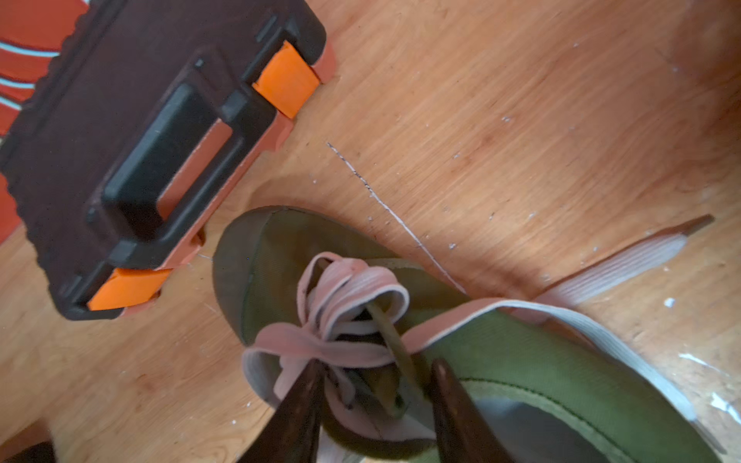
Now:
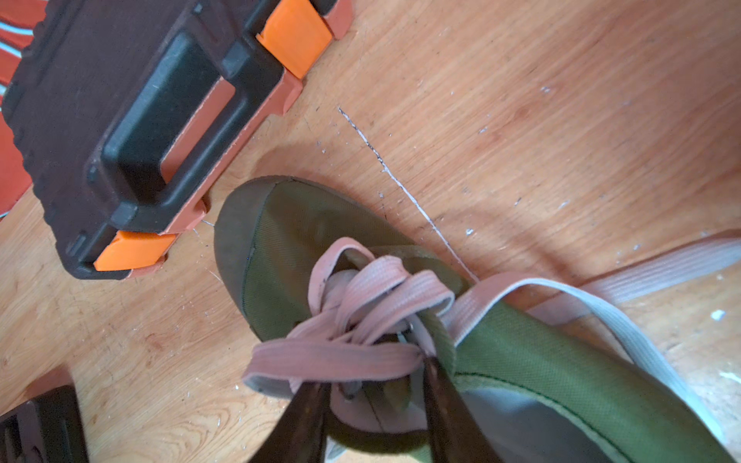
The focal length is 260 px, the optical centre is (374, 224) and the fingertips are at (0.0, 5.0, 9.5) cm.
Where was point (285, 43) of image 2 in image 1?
[277, 89]
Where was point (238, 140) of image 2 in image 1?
[234, 176]
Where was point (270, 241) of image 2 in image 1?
[267, 267]
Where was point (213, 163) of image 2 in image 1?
[210, 198]
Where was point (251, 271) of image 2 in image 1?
[250, 297]
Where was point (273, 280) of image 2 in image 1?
[270, 305]
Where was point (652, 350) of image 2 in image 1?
[617, 342]
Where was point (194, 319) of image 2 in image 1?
[188, 355]
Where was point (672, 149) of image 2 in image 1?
[613, 164]
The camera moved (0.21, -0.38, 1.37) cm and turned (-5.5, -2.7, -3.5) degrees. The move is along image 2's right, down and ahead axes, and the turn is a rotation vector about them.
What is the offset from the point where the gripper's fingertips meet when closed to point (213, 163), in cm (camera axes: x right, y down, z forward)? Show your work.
Same point in image 1: (210, 198)
Lens distortion: small
Without the rotation = (210, 198) rotated by (5.5, 2.7, 3.5) degrees = (227, 164)
Parallax in x = 227 - 213 = 14 px
Pixels from centre = 227 - 374 = -147 px
Depth = (focal length * move right - pixels from centre * move ahead) / parallax = (260 * 0.21 - (-147) * 1.37) / 14 = (54.6 - (-201.39)) / 14 = 255.99 / 14 = 18.3 cm
Right of the camera ~ -11.4 cm
Down from the camera ~ -4.0 cm
From the fingertips = (right, down, depth) - fingertips = (-11.4, -4.0, 18.3) - (0.0, 5.0, 9.5) = (-11.4, -9.0, 8.8) cm
Is that point where the fingertips would close? no
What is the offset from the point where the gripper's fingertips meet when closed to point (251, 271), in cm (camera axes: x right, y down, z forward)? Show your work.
Same point in image 1: (250, 297)
Lens distortion: small
Without the rotation = (250, 297) rotated by (5.5, 2.7, 3.5) degrees = (264, 263)
Parallax in x = 264 - 251 = 13 px
Pixels from centre = 264 - 374 = -110 px
Depth = (focal length * move right - pixels from centre * move ahead) / parallax = (260 * 0.21 - (-110) * 1.37) / 13 = (54.6 - (-150.7)) / 13 = 205.3 / 13 = 15.8 cm
Right of the camera ~ -7.5 cm
Down from the camera ~ 2.7 cm
From the fingertips = (right, down, depth) - fingertips = (-7.5, 2.7, 15.8) - (0.0, 5.0, 9.5) = (-7.5, -2.3, 6.3) cm
Is that point where the fingertips would close? no
